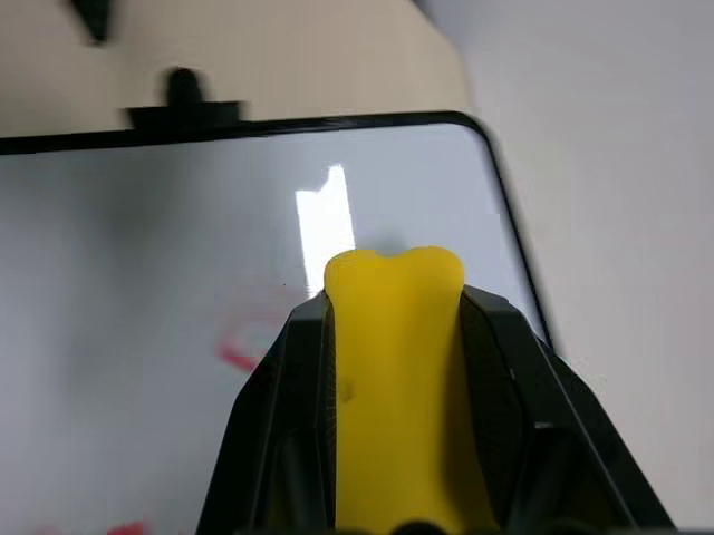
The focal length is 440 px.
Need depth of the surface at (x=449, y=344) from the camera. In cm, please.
9.0 cm
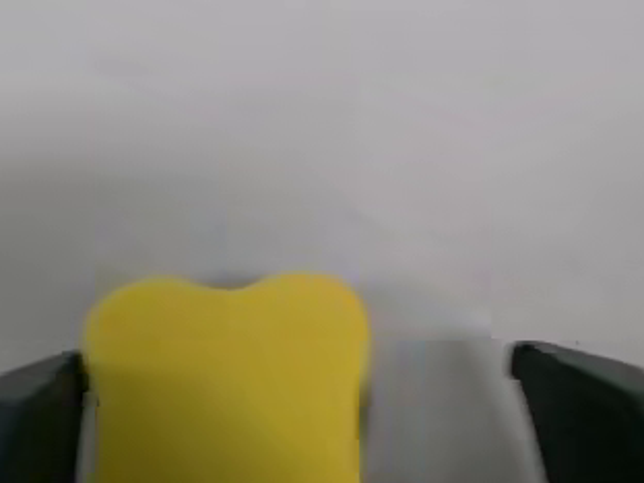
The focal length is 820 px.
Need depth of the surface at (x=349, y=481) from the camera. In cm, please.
9.0 cm
